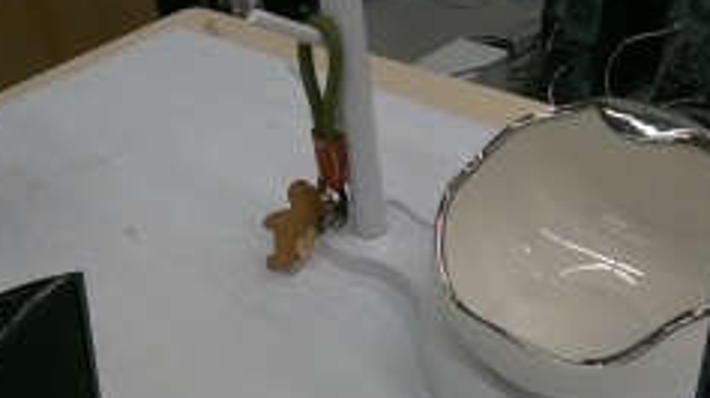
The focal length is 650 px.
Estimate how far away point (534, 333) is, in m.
0.31
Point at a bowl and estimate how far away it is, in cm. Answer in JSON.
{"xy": [591, 252], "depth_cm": 31.4}
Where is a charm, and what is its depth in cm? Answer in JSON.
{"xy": [292, 240], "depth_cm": 38.9}
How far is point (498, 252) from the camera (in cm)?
31.4
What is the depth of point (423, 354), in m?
0.32
